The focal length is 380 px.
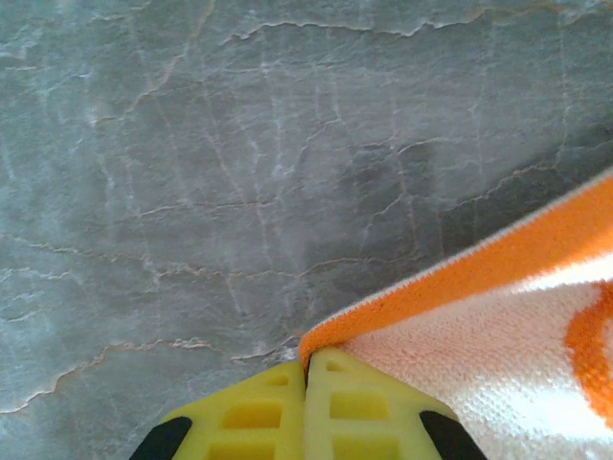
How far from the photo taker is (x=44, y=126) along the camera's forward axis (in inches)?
5.30

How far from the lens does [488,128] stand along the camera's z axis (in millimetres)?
105

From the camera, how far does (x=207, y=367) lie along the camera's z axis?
0.134 meters

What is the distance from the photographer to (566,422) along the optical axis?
10.1cm

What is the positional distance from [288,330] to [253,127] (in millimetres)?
67

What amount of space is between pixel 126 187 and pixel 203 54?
0.171ft

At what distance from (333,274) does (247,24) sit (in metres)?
0.082

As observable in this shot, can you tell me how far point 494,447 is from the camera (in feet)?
0.339

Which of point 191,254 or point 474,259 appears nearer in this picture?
point 474,259

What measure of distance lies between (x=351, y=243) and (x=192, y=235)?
0.177 ft

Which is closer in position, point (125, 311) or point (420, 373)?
point (420, 373)

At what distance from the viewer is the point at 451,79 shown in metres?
0.106

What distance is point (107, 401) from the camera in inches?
5.70

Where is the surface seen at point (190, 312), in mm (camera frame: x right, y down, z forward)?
(-39, 29, 132)

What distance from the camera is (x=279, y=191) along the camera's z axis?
120mm

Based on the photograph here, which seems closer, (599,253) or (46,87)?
(599,253)

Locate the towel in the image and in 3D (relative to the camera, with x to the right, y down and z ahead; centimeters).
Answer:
(498, 327), at (5.2, 2.5, 9.9)

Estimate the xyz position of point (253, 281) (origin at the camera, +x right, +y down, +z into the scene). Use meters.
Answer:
(-0.016, 0.017, 0.126)
